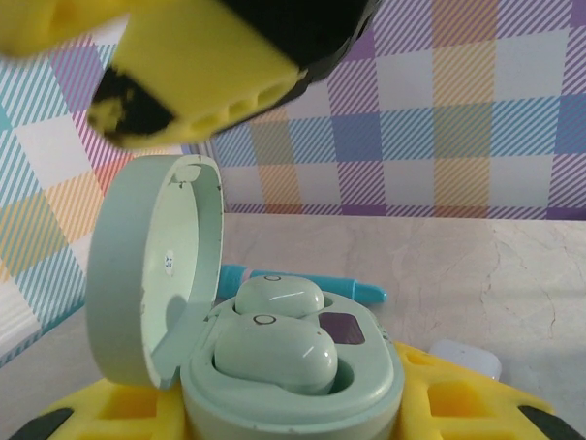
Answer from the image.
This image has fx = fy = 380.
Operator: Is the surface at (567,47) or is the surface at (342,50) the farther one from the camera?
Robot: the surface at (567,47)
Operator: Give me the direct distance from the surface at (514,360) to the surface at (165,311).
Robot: around 36.6 centimetres
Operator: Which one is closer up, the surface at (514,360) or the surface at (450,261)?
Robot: the surface at (514,360)
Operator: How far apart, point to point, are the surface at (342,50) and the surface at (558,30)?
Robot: around 56.5 centimetres
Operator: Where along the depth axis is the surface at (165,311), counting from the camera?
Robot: around 7.9 centimetres
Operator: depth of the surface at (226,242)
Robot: around 66.2 centimetres
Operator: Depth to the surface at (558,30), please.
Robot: around 51.9 centimetres
